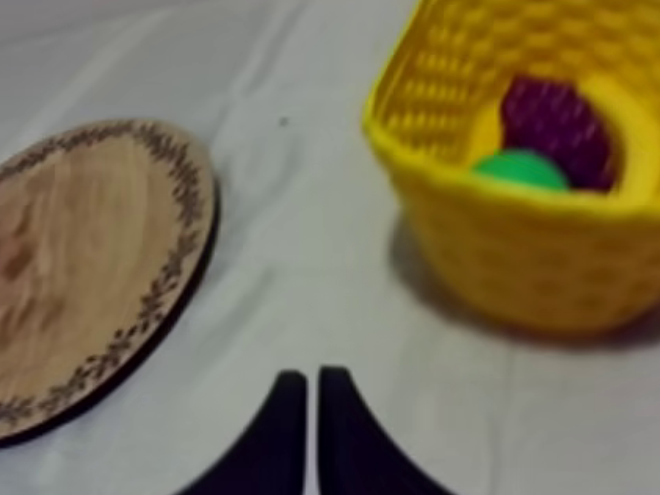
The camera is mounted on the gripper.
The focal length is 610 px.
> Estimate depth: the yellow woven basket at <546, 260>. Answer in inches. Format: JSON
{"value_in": 9.1}
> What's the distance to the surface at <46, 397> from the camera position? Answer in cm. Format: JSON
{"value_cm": 31.1}
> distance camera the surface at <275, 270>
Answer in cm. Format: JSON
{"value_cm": 35.0}
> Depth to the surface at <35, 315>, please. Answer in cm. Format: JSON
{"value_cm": 36.5}
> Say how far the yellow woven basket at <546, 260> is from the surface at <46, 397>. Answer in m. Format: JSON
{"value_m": 0.270}
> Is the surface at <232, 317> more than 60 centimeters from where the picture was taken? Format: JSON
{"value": false}
